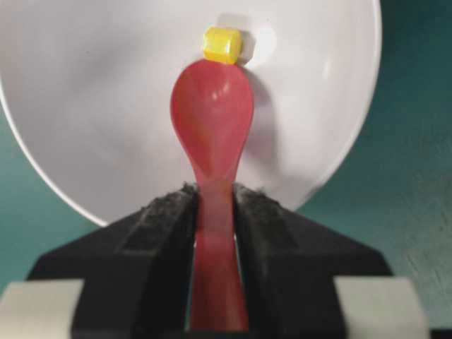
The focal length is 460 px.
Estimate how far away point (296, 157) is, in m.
0.192
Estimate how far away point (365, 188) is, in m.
0.234
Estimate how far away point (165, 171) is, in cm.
21.0
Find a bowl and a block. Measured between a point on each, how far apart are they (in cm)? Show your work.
Bowl: at (99, 106), depth ≈ 21.6 cm
Block: at (221, 44), depth ≈ 20.1 cm
Difference in the image plane ≈ 6.3 cm
Depth difference = 21.6 - 20.1 = 1.5 cm
Distance = √(difference in the image plane² + depth difference²) = √(6.3² + 1.5²) = 6.5 cm
